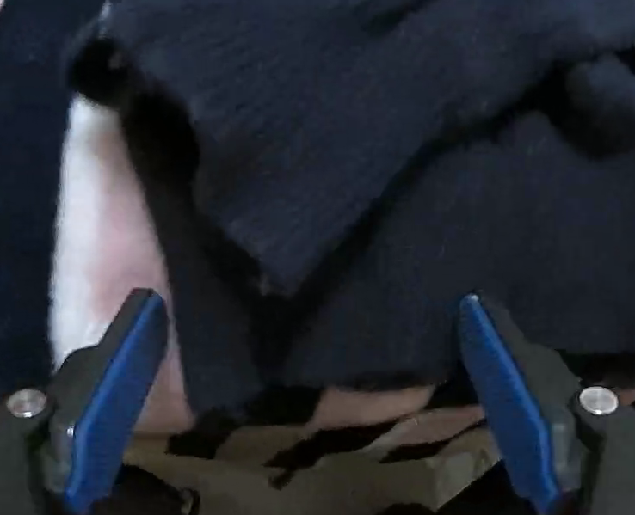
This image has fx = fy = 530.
the surface at (340, 335) depth value = 117 millimeters.
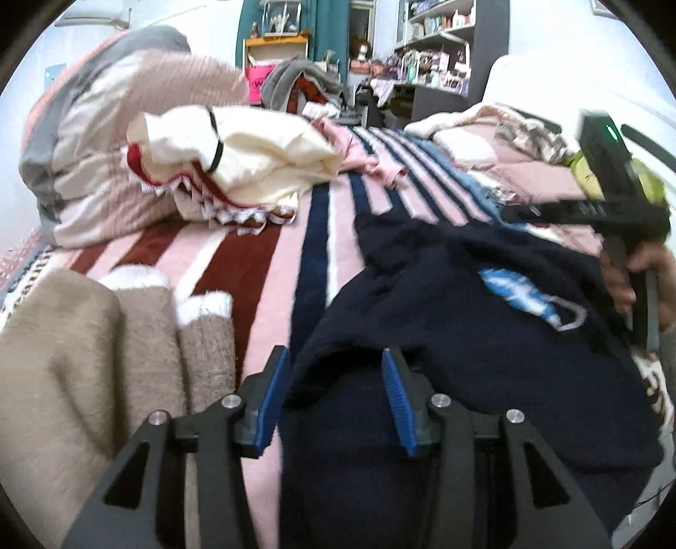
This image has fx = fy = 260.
the surface at (385, 193) depth value = 468 millimeters.
